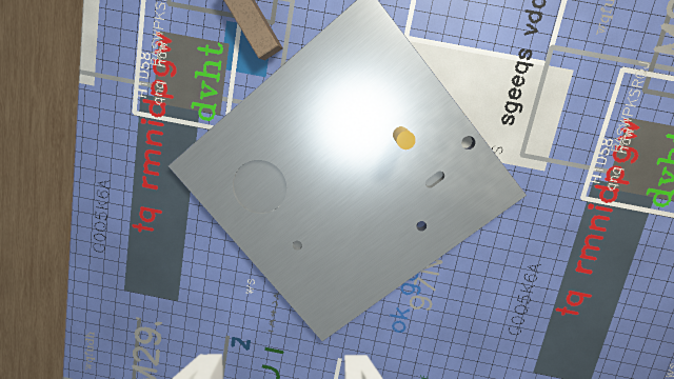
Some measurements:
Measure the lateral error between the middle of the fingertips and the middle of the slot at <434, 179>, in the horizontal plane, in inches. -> 2.8 inches
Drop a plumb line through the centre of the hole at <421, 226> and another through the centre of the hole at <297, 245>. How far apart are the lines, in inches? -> 4.1 inches
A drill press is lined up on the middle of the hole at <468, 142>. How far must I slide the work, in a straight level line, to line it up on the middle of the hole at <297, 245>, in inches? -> 6.3 inches
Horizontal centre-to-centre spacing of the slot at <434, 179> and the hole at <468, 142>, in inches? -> 1.5 inches
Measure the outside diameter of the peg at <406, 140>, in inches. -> 0.5 inches
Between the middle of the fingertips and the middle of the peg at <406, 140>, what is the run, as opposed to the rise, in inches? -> 2.0 inches
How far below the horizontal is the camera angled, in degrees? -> 78 deg
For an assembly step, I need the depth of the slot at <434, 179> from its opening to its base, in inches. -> 0.3 inches
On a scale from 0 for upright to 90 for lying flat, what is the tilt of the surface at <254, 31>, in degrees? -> 90 deg
